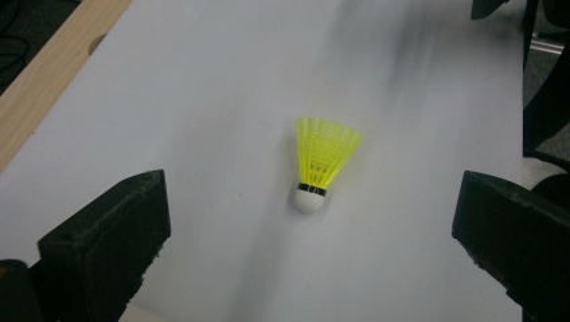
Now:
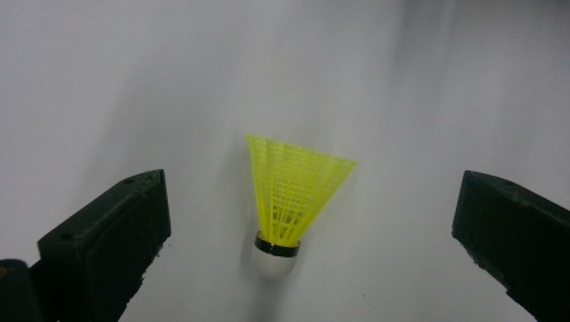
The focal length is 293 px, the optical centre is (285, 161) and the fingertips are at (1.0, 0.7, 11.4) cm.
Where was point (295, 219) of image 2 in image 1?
[324, 168]
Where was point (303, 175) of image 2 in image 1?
[330, 138]
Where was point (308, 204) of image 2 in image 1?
[333, 158]
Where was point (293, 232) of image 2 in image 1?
[323, 178]
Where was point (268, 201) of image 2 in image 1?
[307, 157]
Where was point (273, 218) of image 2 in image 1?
[310, 167]
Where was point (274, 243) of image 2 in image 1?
[310, 184]
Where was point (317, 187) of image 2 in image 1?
[339, 148]
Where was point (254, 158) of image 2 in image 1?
[299, 131]
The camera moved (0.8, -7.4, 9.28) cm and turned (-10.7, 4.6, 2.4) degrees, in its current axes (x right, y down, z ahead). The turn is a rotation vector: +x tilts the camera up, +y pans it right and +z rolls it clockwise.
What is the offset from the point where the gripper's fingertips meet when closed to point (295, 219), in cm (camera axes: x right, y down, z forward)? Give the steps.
Same point in image 1: (324, 168)
Lens distortion: small
Corrected for the turn = (324, 168) rotated by (10.7, -4.6, -2.4) degrees = (300, 112)
Parallax in y = 112 - 219 = -107 px
Pixels from centre = 112 - 161 = -49 px
Depth = (focal length * move down - pixels from centre * move ahead) / parallax = (293 * (-7.4) - (-49) * 9.28) / (-107) = (-2168.2 - (-454.72)) / (-107) = -1713.48 / (-107) = 16.0 cm
Right of the camera = (x - centre x) * depth / focal length = (295 - 285) * 16.0 / 293 = 0.5 cm
Down from the camera = (y - centre y) * depth / focal length = (219 - 161) * 16.0 / 293 = 3.2 cm
Offset = (right, down, depth) - fingertips = (0.5, 3.2, 16.0) - (1.0, 0.7, 11.4) = (-0.5, 2.5, 4.6) cm
Between the fingers? no
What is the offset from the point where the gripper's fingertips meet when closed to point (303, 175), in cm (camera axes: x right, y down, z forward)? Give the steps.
Same point in image 1: (330, 138)
Lens distortion: small
Corrected for the turn = (330, 138) rotated by (10.7, -4.6, -2.4) degrees = (305, 80)
Parallax in y = 80 - 175 = -95 px
Pixels from centre = 80 - 161 = -81 px
Depth = (focal length * move down - pixels from centre * move ahead) / parallax = (293 * (-7.4) - (-81) * 9.28) / (-95) = (-2168.2 - (-751.68)) / (-95) = -1416.52 / (-95) = 14.9 cm
Right of the camera = (x - centre x) * depth / focal length = (303 - 285) * 14.9 / 293 = 0.9 cm
Down from the camera = (y - centre y) * depth / focal length = (175 - 161) * 14.9 / 293 = 0.7 cm
Offset = (right, down, depth) - fingertips = (0.9, 0.7, 14.9) - (1.0, 0.7, 11.4) = (-0.1, 0.0, 3.5) cm
Between the fingers? no
